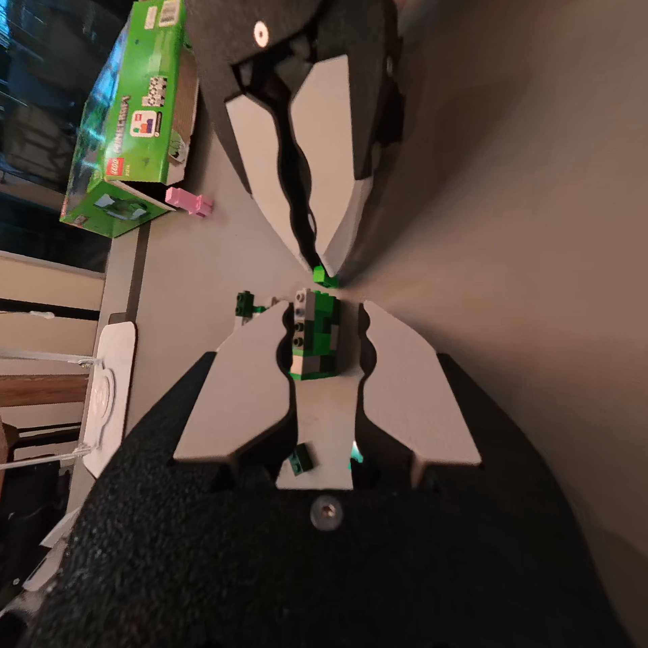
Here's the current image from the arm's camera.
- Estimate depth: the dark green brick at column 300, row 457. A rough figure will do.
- From where the picture was taken, the dark green brick at column 300, row 457 is about 17 centimeters away.
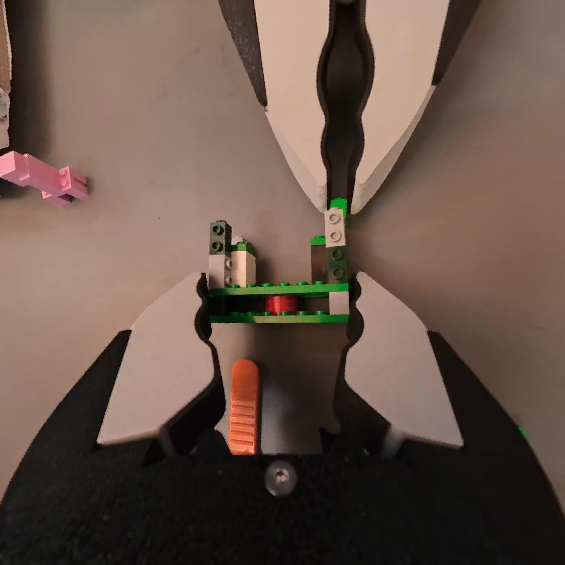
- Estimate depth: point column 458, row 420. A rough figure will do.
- From where the picture was taken, point column 458, row 420 is about 6 centimeters away.
